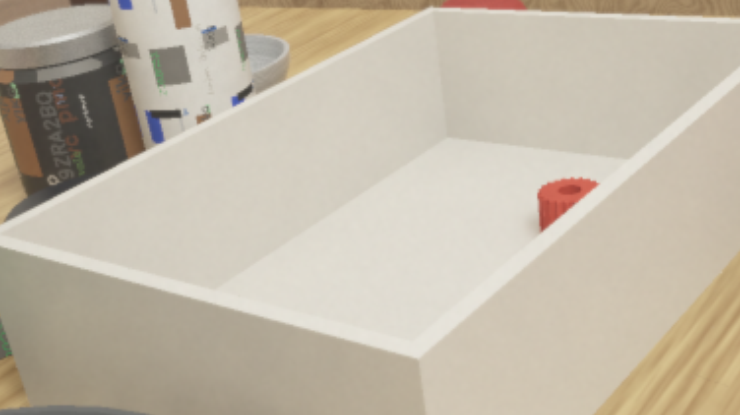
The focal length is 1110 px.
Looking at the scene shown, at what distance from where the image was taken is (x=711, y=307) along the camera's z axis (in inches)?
17.06

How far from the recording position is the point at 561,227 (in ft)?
1.13

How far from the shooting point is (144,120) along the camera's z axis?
598 mm

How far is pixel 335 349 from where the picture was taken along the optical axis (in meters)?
0.30

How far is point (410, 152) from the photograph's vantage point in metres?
0.61
